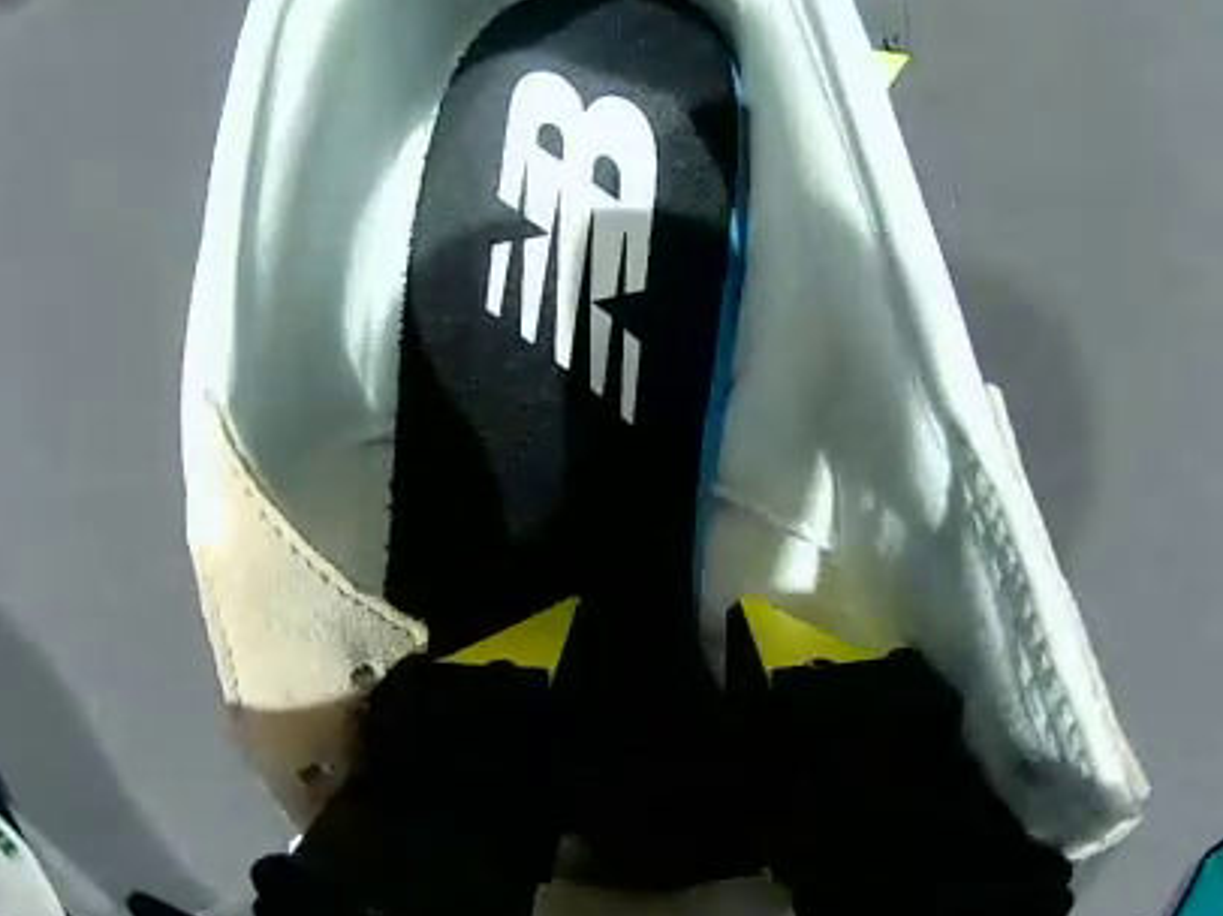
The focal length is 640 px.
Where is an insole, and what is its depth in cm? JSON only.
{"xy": [570, 257], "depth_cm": 10.7}
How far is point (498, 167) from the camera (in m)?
0.106
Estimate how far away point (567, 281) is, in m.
0.107
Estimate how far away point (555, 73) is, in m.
0.106
